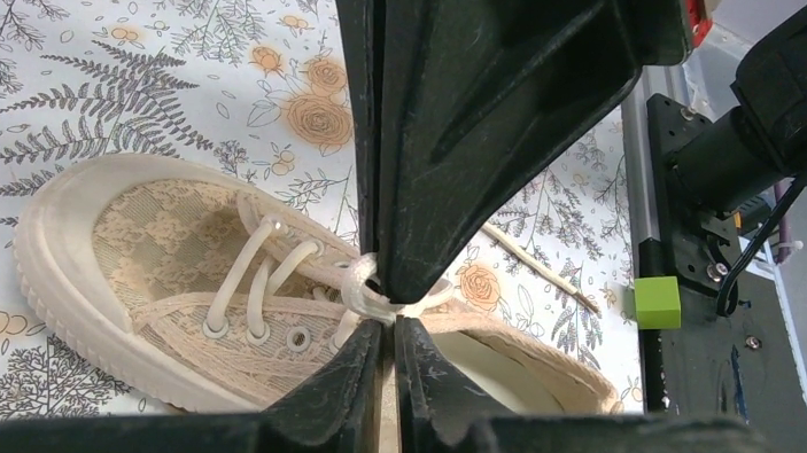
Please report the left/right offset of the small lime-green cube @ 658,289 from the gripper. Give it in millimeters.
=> Close to 169mm right.
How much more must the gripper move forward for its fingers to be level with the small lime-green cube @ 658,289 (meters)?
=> Something like 0.110m.
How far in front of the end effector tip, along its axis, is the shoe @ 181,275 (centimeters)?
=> Something like 4.3cm.
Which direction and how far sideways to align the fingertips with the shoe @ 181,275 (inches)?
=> It's 3.4in left.
